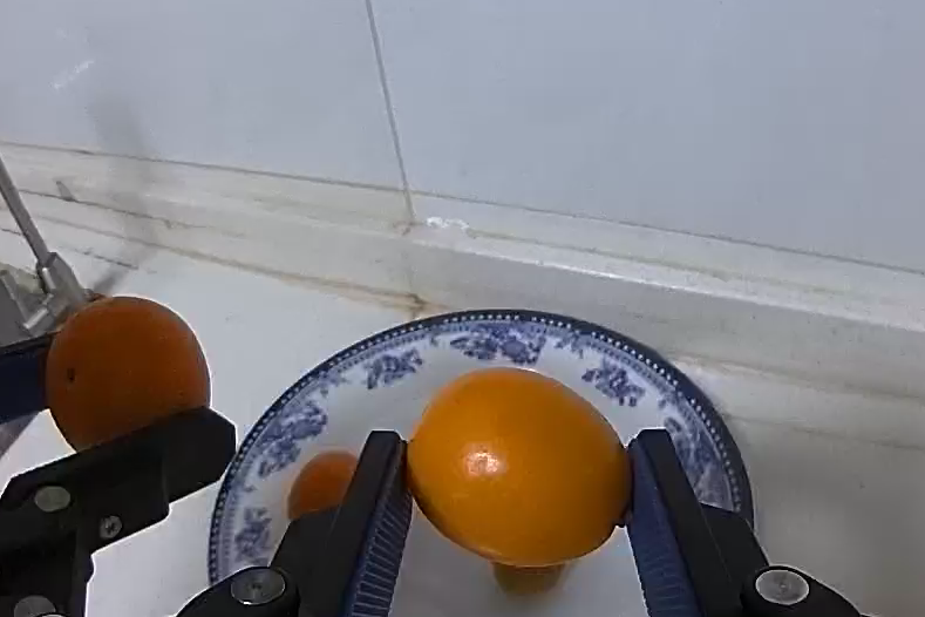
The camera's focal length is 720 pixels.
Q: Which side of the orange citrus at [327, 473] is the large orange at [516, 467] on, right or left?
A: right
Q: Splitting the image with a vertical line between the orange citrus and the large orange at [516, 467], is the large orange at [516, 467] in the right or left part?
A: right
